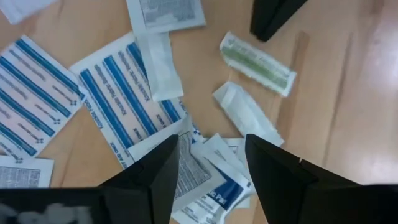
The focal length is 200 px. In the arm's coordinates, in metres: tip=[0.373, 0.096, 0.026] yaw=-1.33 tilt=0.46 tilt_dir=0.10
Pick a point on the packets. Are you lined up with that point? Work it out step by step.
Packets: pixel (187, 125)
Where the gripper would land: (209, 142)
Offset right in the image ~ -0.016 m
Offset up in the image ~ 0.012 m
Image right, in the arm's axes = (cos(yaw), sin(yaw)) = (cos(-1.33), sin(-1.33)) = (0.238, -0.971)
Image up, in the arm's axes = (-sin(yaw), cos(yaw)) = (0.971, 0.238)
Move = offset right * image right + offset up * image up = -0.016 * (0.238, -0.971) + 0.012 * (0.971, 0.238) = (0.008, 0.018) m
Target = tip + move = (0.373, 0.096) + (0.008, 0.018) = (0.381, 0.114) m
Distance to move = sqrt(0.008**2 + 0.018**2) = 0.01970 m
Lined up (within 0.02 m)? 0.01970 < 0.02, so yes
